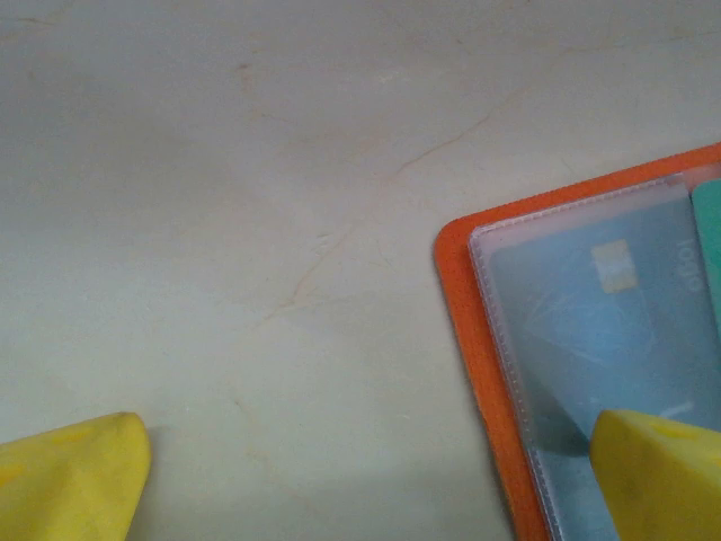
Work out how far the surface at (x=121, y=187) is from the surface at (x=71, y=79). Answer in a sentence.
The real-world distance between the surface at (x=121, y=187) and the surface at (x=71, y=79) is approximately 2.9 centimeters.
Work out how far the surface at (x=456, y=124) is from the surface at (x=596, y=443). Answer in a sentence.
The real-world distance between the surface at (x=456, y=124) and the surface at (x=596, y=443) is approximately 7.7 centimeters.
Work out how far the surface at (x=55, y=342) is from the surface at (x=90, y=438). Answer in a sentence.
The real-world distance between the surface at (x=55, y=342) and the surface at (x=90, y=438) is approximately 3.2 centimeters.
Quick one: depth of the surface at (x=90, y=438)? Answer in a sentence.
The camera is separated from the surface at (x=90, y=438) by 7.9 centimeters.
